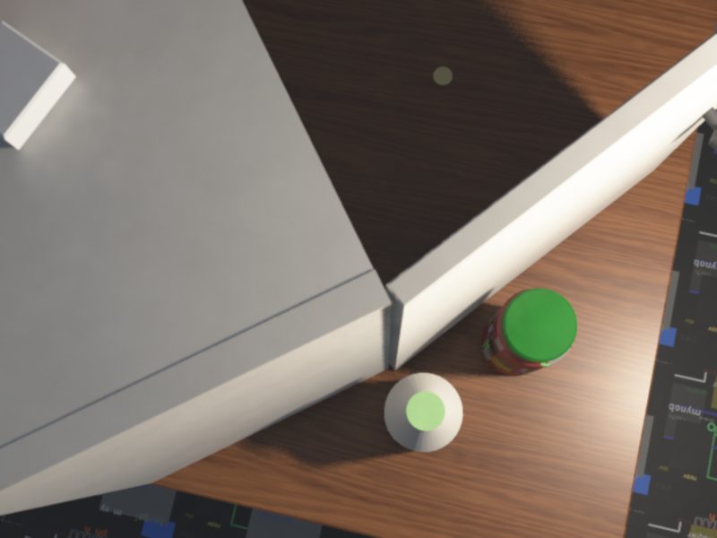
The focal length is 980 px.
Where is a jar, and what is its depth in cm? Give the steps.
Pixel: (530, 332)
Endpoints: (513, 295), (543, 367)
Size in the image = √((543 − 513)² + (367 − 295)²) = 78 px
Real size ≈ 6.1 cm
Depth = focal length × real size ÷ size in the image = 980 × 6.1 ÷ 78 = 76.6 cm
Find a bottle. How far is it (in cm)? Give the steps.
Pixel: (423, 412)
Endpoints: (384, 412), (462, 412)
Size in the image = 462 − 384 = 78 px
Real size ≈ 6.2 cm
Depth = focal length × real size ÷ size in the image = 980 × 6.2 ÷ 78 = 77.9 cm
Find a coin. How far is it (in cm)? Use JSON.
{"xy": [443, 75], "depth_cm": 96.1}
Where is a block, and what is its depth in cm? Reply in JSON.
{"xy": [27, 84], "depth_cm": 46.0}
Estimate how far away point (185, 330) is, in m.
0.458
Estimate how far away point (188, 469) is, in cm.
90.7
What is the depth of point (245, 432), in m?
0.842
